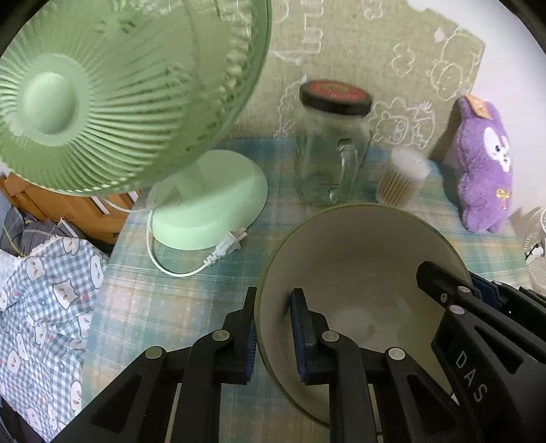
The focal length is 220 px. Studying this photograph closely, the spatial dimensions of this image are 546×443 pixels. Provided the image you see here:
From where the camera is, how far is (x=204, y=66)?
7.9cm

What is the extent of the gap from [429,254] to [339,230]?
64 mm

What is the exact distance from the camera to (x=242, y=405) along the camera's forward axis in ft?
0.464

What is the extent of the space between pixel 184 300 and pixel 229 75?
204 mm

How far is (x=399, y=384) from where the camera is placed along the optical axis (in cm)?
4.5

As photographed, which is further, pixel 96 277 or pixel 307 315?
pixel 96 277

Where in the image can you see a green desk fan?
(104, 91)

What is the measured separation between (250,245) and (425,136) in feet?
1.127

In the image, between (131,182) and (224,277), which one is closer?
(131,182)

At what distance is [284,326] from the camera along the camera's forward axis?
0.353 feet

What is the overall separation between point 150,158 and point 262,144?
249 millimetres

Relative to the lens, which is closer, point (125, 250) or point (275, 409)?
point (275, 409)

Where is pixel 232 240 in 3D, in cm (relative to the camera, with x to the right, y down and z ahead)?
(-4.2, 1.9, 22.5)

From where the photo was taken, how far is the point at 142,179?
0.130m

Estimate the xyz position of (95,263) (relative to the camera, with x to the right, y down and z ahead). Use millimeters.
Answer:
(-523, 113, 479)

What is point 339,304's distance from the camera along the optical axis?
0.141 metres

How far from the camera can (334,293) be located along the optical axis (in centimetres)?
14.2

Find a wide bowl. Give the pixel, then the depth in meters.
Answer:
(360,266), 0.141 meters

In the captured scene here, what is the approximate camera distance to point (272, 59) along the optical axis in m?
0.237
